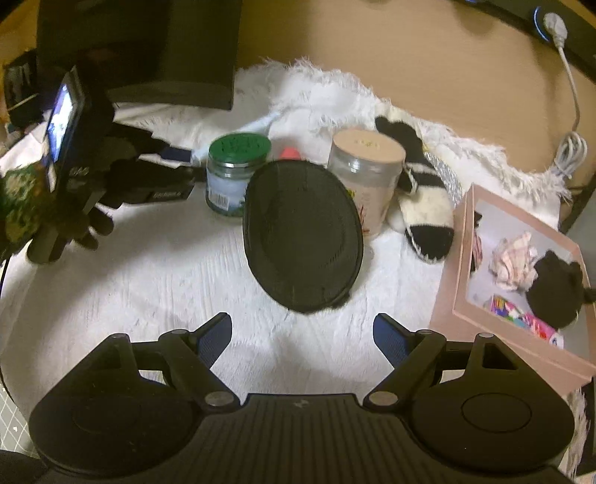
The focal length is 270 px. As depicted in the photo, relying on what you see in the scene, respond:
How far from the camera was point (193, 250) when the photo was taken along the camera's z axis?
27.1 cm

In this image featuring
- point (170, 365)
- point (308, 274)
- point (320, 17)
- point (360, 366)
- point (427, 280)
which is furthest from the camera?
point (320, 17)

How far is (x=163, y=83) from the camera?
1.069ft

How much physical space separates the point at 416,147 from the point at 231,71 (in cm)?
25.3

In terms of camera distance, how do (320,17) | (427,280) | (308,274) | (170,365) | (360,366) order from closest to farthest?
(170,365) < (360,366) < (308,274) < (427,280) < (320,17)

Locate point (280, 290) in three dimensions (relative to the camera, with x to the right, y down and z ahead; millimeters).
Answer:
(-17, 32, 224)

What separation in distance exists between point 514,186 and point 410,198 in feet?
0.694

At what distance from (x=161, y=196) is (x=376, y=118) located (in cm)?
26.9

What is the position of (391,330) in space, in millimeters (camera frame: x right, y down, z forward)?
(36, 32, 107)

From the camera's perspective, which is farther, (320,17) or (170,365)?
(320,17)

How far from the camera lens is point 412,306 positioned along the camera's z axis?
0.244 m

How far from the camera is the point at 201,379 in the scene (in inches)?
2.47

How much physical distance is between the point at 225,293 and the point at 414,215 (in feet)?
0.673

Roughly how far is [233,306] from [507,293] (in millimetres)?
299

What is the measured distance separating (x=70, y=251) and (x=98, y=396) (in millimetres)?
309

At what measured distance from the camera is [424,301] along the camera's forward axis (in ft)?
0.816

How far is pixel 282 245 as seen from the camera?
0.230 m

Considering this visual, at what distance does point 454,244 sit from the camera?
0.265 m

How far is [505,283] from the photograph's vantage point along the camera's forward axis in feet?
0.860

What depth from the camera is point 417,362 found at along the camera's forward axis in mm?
71

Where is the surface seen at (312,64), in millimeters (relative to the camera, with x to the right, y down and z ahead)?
(15, -278, 347)

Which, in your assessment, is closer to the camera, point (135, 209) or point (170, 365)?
point (170, 365)

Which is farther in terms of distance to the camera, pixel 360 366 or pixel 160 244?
pixel 160 244
